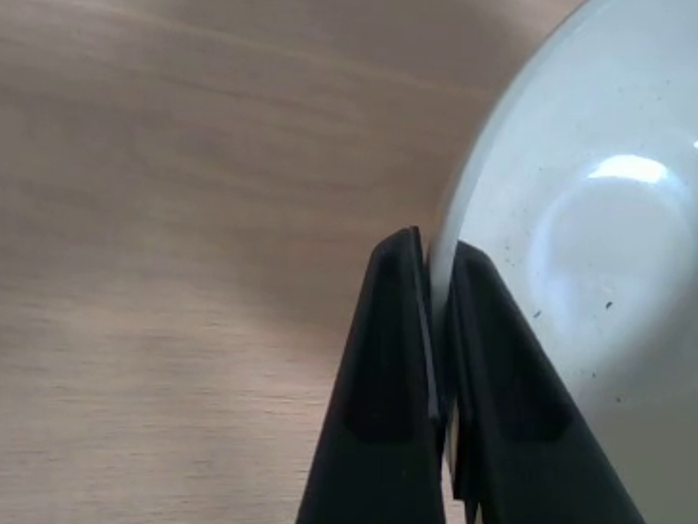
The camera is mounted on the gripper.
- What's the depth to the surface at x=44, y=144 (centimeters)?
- ~14.5 cm
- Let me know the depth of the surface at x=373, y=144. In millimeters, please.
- ~176 mm
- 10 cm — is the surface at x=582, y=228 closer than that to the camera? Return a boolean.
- false
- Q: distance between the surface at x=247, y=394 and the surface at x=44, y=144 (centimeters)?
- ~7.4 cm
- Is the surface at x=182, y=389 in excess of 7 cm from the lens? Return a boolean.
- true
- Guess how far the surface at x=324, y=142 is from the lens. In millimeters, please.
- ~171 mm
